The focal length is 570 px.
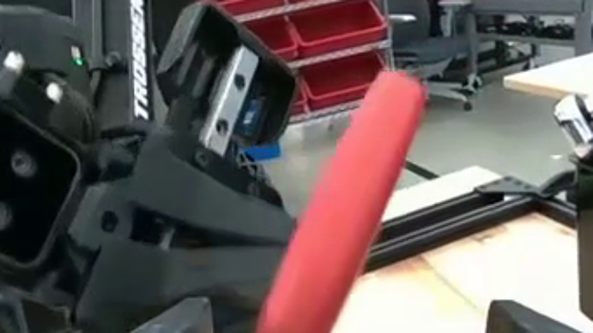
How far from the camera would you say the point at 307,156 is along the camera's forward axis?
11.751 ft

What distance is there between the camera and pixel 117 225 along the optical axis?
0.18 m

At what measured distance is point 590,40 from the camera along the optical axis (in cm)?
336.5

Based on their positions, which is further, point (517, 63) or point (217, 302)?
point (517, 63)

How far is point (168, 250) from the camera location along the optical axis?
166 mm

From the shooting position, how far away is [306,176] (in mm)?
3251

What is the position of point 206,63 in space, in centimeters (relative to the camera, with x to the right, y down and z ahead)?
(-3.4, -3.9, 21.9)

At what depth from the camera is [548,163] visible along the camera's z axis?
286.3 cm

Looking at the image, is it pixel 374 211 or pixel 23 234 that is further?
pixel 23 234

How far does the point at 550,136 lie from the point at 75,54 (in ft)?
10.87

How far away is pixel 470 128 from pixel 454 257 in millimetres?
3089

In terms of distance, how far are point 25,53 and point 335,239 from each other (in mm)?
198

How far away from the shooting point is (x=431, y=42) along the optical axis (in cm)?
386.5

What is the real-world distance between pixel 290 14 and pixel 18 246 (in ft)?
11.58

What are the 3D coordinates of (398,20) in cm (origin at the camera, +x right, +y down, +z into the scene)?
(65.1, -92.6, 369.8)

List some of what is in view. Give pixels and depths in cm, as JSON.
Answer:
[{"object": "red handle", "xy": [330, 244], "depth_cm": 10.3}]

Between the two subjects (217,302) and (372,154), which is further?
(217,302)

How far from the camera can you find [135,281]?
163mm
